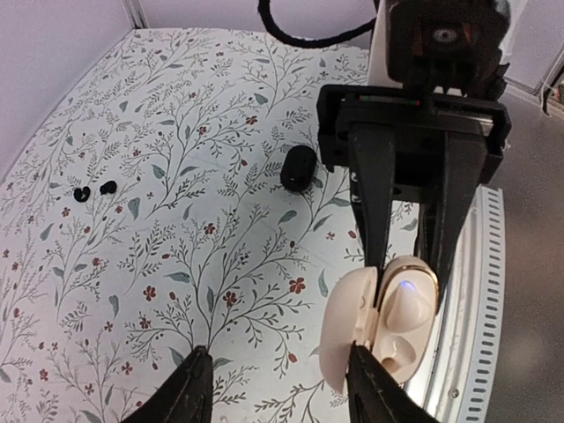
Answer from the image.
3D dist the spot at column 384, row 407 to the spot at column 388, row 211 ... 7.8 centimetres.
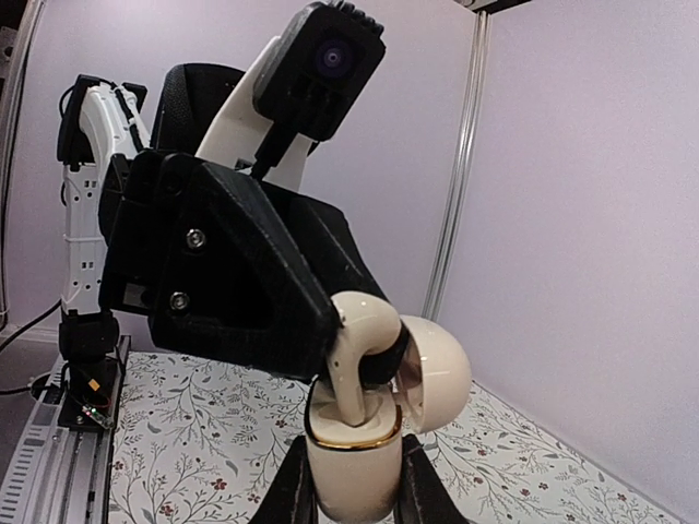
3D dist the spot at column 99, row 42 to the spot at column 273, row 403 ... 73.3 centimetres.
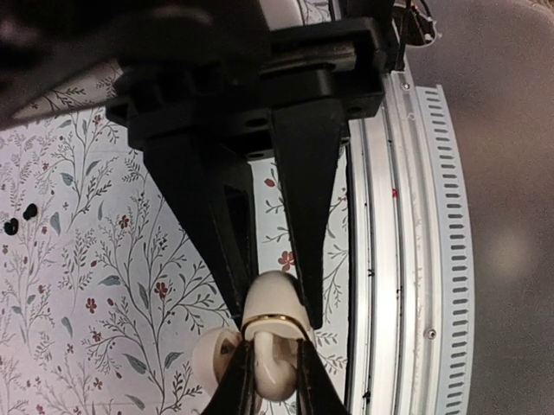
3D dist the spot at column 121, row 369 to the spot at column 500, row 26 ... 74.4 centimetres.
